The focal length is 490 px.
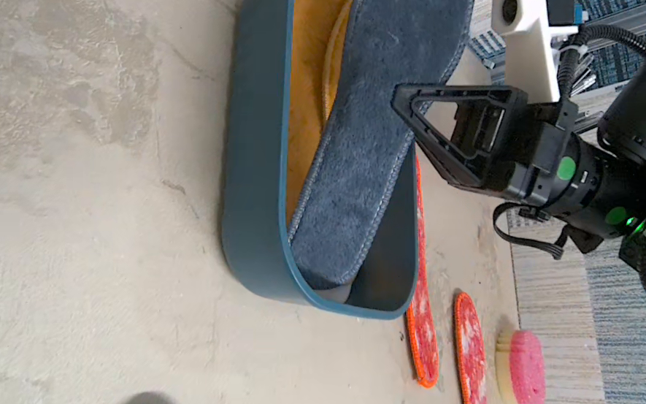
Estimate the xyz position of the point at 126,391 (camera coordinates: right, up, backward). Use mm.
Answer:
(-100, -89, -250)

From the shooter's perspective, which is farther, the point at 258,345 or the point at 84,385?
the point at 258,345

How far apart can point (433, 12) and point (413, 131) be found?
82mm

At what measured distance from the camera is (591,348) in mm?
753

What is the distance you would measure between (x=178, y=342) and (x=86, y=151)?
0.359 feet

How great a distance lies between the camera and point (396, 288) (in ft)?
1.23

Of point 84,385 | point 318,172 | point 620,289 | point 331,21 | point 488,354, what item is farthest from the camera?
point 620,289

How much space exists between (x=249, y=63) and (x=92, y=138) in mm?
109

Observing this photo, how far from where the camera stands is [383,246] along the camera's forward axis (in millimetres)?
397

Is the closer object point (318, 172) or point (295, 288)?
point (295, 288)

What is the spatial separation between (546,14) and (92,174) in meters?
0.30

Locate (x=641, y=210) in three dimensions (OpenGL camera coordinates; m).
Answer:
(0.223, -0.005, -0.343)

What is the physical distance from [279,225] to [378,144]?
110mm

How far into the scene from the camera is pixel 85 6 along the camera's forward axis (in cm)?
26.1

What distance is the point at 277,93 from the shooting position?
28.8 cm

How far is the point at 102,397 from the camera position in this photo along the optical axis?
239mm

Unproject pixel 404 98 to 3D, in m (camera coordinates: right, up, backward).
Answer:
(0.054, 0.065, -0.326)

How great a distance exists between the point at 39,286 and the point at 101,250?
0.03 metres

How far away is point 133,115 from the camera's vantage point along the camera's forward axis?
0.28 m

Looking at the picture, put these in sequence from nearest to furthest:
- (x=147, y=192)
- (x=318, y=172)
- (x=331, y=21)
(x=147, y=192) < (x=318, y=172) < (x=331, y=21)

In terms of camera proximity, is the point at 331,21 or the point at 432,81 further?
the point at 331,21

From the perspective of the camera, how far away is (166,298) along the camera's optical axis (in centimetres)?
27.5

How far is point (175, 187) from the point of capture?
0.29m
